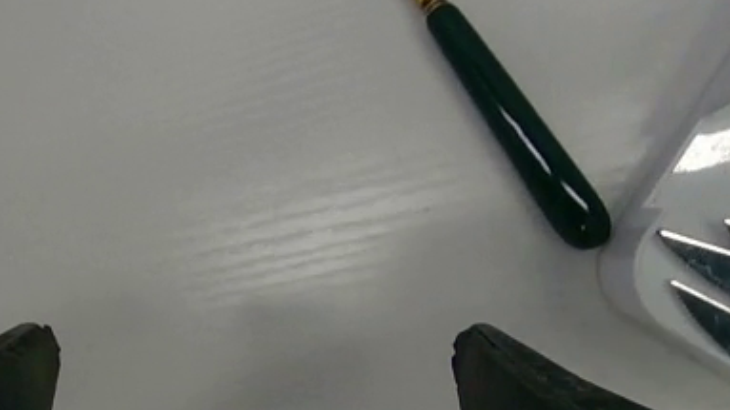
Which direction, right or left, do you sweep the green handle at (555, 182) to get it closer to the gripper, as the camera sees it? left
Suppose a fan blew on the green handle at (555, 182) from the side that faces away from the centre of the picture. Which way would it get pushed, left or right? left
